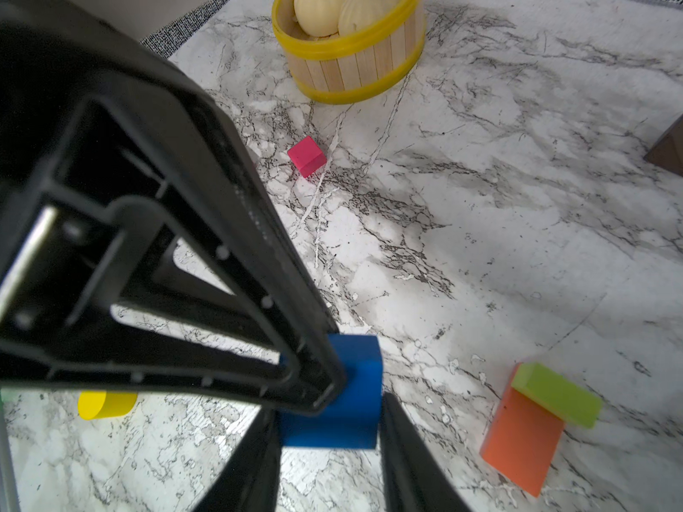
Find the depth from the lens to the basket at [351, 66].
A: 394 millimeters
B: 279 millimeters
B
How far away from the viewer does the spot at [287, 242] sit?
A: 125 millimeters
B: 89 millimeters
B
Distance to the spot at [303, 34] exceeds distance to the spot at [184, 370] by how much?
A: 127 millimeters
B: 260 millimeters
B
